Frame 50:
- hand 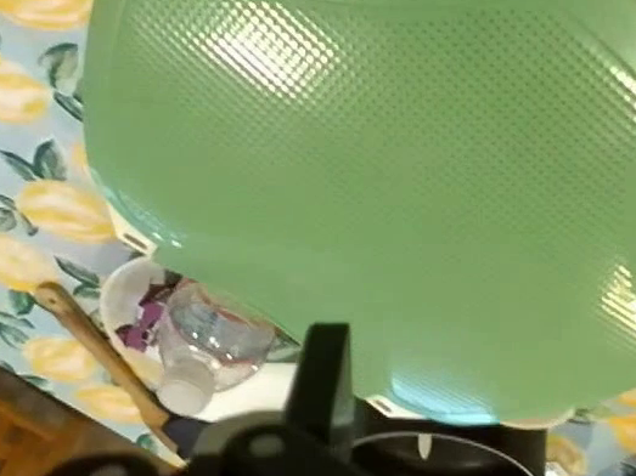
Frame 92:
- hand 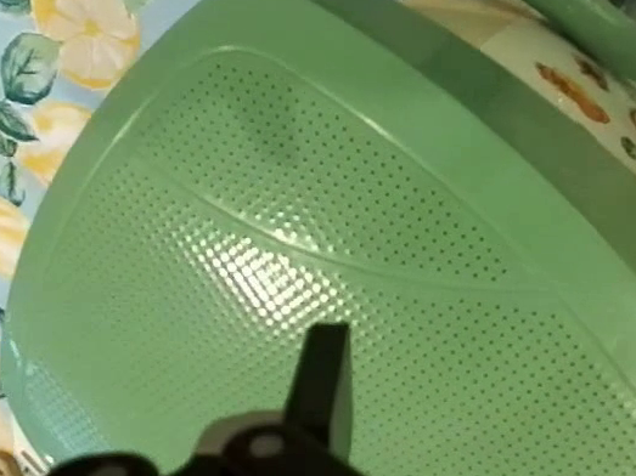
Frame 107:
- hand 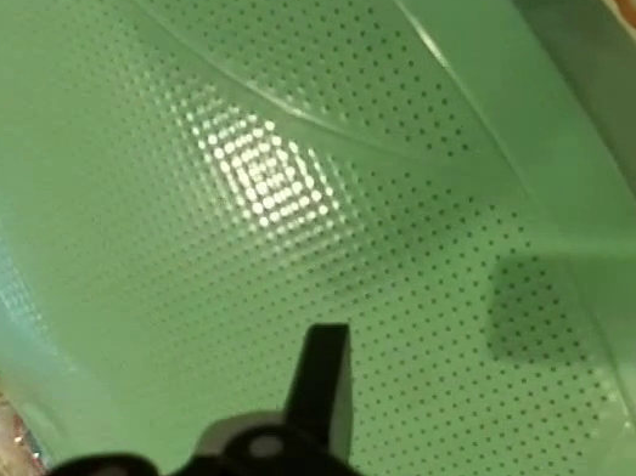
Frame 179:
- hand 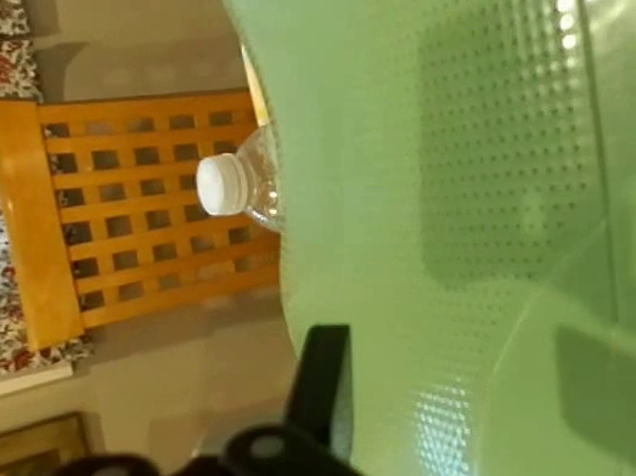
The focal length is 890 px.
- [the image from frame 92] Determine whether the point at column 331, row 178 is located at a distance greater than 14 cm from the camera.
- yep
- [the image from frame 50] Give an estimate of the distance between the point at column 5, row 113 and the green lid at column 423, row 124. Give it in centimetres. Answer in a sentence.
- It's about 48.8 cm.
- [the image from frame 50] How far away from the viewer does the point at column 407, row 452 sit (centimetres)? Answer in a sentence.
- I'd say 83.4 cm.
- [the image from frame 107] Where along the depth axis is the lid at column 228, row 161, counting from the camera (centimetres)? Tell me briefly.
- Depth: 20.0 cm.
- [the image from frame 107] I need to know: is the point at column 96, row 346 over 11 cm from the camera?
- yep
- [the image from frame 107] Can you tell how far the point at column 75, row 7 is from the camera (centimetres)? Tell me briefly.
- Roughly 21.4 cm.
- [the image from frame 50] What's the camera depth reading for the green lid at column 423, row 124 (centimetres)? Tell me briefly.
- Roughly 29.8 cm from the viewpoint.
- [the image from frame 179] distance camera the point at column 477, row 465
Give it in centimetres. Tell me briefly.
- Looks like 19.9 cm.
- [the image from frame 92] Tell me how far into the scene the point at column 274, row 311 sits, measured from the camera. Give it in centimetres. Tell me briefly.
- Approximately 24.3 cm.
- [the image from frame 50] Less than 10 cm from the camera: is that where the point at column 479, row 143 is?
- nope
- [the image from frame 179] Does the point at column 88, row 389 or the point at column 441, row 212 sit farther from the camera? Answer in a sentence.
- That would be the point at column 88, row 389.
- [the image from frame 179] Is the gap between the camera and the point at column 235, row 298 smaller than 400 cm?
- yep
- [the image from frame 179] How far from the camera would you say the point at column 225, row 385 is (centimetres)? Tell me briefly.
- 183.8 cm.
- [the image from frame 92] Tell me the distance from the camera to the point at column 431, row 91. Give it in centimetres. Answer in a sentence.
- That's 21.1 cm.
